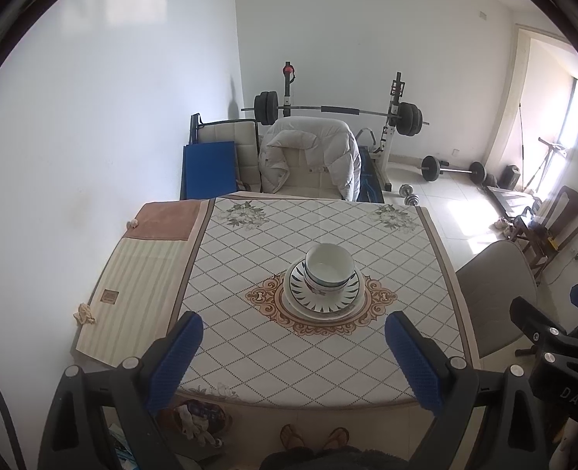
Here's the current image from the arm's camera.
less depth (the spot at pixel <467, 239> vs the spot at pixel <242, 394>): the spot at pixel <242, 394>
less depth (the spot at pixel <408, 79> vs the spot at pixel <236, 282>): the spot at pixel <236, 282>
depth to the spot at pixel <259, 100>: 1.78 m
dist the spot at pixel <301, 72> to the spot at pixel <408, 79>: 1.08 m
closer: the spot at pixel <318, 356> or the spot at pixel <301, 72>: the spot at pixel <318, 356>
